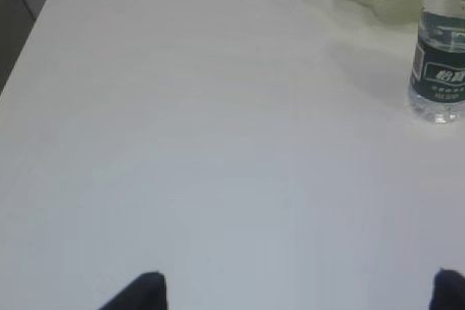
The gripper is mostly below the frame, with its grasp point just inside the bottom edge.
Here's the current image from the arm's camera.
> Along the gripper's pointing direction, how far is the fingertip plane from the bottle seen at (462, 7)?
11 inches
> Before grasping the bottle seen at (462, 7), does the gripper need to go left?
no
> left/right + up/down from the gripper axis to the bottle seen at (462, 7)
right: 5 inches; up: 2 inches
